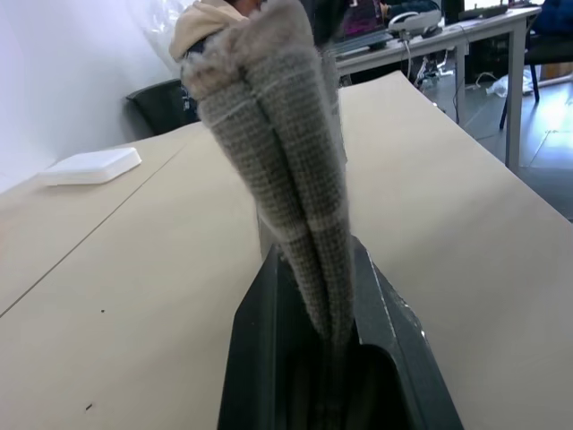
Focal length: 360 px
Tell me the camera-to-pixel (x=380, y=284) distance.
around 0.068 metres
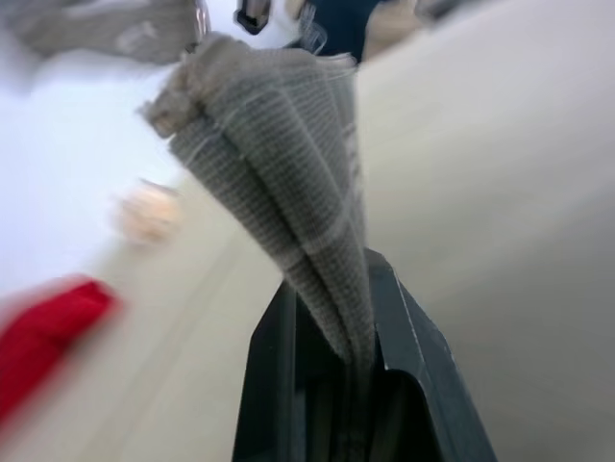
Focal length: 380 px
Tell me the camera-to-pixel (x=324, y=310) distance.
around 0.060 metres
